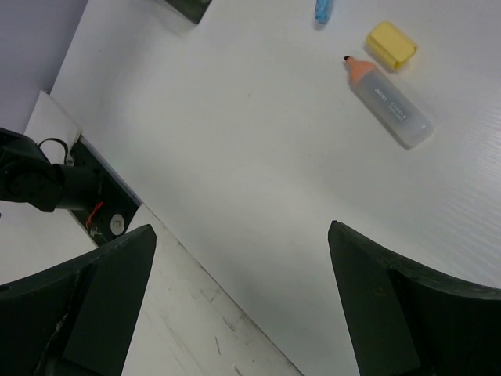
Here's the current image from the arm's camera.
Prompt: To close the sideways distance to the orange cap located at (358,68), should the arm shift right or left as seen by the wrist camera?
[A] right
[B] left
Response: [A]

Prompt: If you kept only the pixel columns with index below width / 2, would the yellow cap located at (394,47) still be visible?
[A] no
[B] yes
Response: [A]

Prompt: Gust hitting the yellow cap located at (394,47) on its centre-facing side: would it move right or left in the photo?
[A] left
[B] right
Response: [B]

